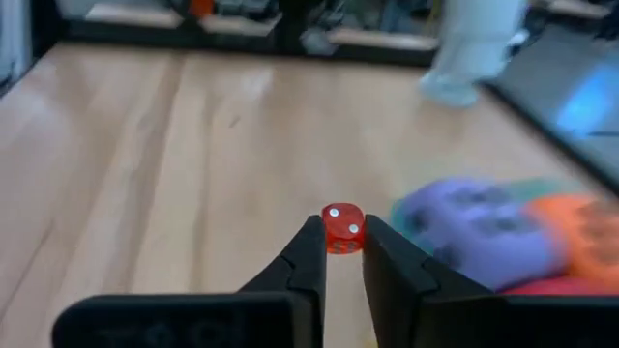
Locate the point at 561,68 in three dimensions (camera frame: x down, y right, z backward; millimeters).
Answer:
(-1185, 2722, -3357)

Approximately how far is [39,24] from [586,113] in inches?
136.26

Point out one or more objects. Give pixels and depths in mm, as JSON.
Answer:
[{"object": "small red die", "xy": [342, 225], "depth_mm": 101}]

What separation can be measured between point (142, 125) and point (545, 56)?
14.845ft

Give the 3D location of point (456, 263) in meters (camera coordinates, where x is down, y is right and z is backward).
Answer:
(0.052, 0.087, -0.186)

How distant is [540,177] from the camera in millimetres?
402

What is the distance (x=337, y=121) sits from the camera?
424 mm

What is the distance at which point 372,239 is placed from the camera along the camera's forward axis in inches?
3.34

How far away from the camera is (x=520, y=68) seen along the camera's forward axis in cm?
320.9

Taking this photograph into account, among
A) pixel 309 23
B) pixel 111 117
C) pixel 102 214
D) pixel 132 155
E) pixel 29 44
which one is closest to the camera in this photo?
pixel 102 214

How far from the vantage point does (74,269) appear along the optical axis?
0.720 ft

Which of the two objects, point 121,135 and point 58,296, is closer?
point 58,296

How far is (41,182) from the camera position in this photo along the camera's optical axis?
27.1cm

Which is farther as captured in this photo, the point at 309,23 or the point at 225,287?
the point at 309,23

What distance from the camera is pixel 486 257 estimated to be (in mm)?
177

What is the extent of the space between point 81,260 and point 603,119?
3.52 metres

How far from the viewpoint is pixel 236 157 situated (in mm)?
336

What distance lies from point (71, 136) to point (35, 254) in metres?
0.14
